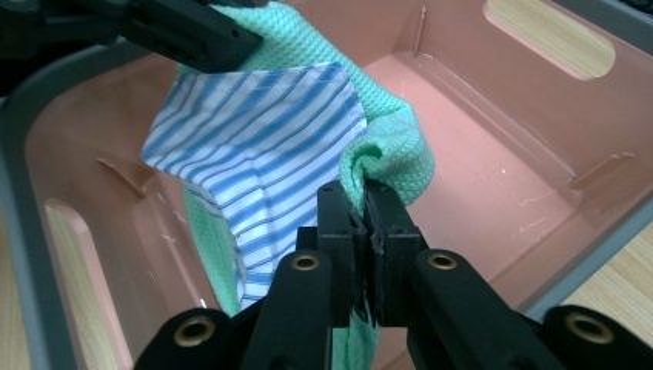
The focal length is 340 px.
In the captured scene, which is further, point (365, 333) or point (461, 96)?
point (461, 96)

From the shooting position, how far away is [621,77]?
0.557ft

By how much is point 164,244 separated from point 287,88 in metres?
0.136

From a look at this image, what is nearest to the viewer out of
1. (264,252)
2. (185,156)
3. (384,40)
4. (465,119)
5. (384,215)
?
(384,215)

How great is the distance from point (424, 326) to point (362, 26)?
0.221m

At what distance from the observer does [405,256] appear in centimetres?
7.3

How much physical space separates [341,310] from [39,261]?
0.105 metres

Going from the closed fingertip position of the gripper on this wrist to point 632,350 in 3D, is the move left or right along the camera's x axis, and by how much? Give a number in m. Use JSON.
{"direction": "right", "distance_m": 0.036}

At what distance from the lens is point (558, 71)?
19.3 centimetres

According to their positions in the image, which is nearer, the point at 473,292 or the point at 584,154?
the point at 473,292

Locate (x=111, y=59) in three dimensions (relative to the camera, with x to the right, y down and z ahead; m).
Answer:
(-0.106, -0.062, 0.164)

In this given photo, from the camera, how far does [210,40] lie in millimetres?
108

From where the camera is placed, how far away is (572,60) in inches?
7.67

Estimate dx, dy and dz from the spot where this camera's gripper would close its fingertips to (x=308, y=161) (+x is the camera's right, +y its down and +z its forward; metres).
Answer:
(-0.015, -0.015, 0.014)

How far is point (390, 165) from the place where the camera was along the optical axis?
0.091 m

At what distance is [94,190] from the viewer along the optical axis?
7.00 inches

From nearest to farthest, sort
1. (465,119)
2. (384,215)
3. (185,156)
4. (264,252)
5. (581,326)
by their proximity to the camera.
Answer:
(581,326), (384,215), (264,252), (185,156), (465,119)

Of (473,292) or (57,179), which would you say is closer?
(473,292)

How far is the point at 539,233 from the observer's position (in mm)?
193

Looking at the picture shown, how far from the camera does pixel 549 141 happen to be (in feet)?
0.710

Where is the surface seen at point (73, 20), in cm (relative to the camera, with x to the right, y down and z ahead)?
(-6.7, -4.3, 8.7)

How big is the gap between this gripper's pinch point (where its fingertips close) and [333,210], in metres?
0.028

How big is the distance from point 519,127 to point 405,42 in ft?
0.358

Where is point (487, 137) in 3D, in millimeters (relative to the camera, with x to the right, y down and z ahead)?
(110, -32, 228)

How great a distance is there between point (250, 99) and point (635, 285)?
22.3 centimetres

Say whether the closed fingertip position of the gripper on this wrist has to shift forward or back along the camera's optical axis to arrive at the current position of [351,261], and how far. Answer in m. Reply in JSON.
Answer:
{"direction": "back", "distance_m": 0.037}

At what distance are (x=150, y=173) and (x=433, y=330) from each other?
0.688ft
